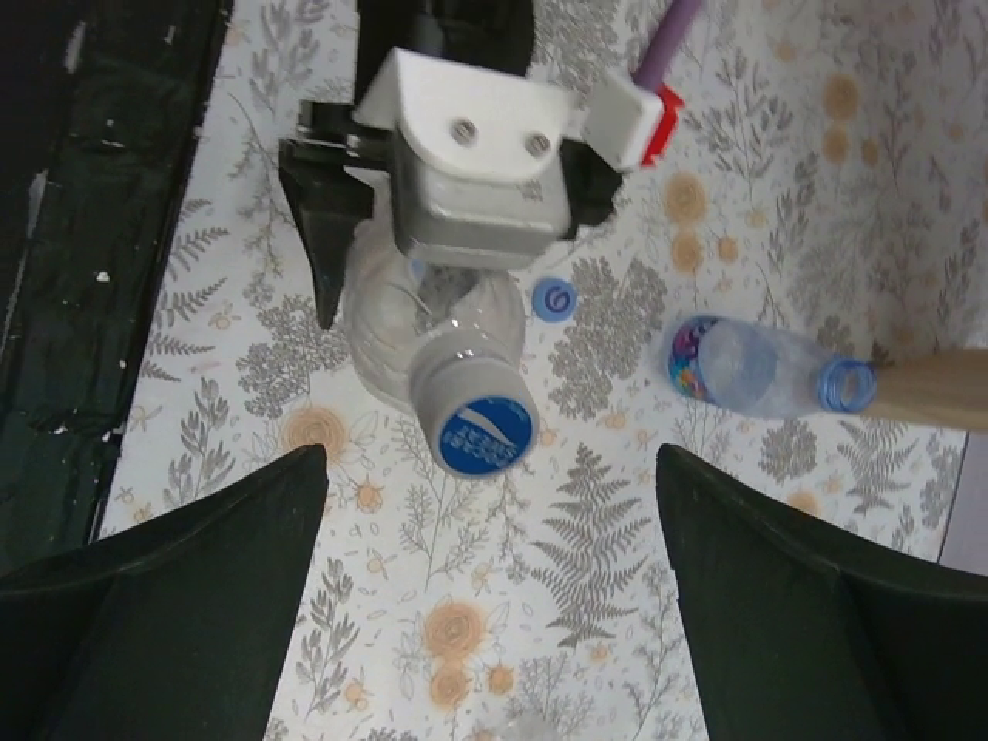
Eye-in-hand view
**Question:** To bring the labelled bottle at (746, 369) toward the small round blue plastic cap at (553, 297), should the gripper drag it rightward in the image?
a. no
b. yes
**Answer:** a

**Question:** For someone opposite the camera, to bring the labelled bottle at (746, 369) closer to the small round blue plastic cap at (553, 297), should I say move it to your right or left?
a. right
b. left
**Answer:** a

